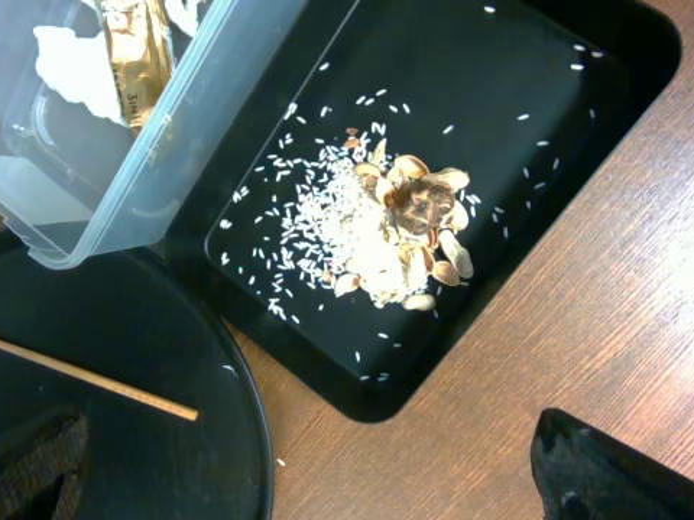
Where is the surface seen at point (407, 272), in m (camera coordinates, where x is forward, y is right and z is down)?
(0.310, 0.038, 0.008)

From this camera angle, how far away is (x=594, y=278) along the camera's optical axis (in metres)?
0.294

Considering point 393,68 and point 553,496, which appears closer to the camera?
point 553,496

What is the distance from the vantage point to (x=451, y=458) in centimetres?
31.8

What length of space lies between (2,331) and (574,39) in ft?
1.587

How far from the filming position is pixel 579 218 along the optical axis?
0.293 meters

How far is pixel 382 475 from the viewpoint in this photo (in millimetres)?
328

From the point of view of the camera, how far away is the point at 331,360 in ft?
1.072

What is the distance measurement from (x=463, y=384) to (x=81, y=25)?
1.232 ft

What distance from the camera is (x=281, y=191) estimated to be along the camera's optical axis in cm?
32.4

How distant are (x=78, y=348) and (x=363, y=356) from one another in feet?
0.773

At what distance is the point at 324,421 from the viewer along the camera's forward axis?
334 millimetres

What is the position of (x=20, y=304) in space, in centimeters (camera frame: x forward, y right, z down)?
(37.4, -27.7, 3.8)

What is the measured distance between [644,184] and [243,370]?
27.7 cm

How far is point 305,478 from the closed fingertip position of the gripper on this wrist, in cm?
27.6

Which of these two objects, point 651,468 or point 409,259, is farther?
point 409,259

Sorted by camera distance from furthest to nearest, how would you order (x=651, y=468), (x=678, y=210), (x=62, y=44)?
(x=62, y=44) > (x=678, y=210) > (x=651, y=468)

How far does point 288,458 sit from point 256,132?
23.6 centimetres

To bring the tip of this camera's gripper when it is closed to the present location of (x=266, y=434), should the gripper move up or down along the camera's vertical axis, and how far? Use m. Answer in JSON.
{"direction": "down", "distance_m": 0.089}

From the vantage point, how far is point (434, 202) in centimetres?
30.2

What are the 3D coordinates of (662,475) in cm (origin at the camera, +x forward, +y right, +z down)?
(6.9, 4.4, 3.0)

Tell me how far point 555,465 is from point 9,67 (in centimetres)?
41.7

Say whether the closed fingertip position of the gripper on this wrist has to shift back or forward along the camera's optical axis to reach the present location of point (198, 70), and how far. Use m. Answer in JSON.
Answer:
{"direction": "forward", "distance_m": 0.139}

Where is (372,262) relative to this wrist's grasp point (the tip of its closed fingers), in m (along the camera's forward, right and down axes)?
(0.219, 0.024, -0.033)

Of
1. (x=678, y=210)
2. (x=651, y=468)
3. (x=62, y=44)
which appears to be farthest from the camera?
(x=62, y=44)

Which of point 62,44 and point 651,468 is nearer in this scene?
point 651,468

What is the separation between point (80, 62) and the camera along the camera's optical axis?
314 mm
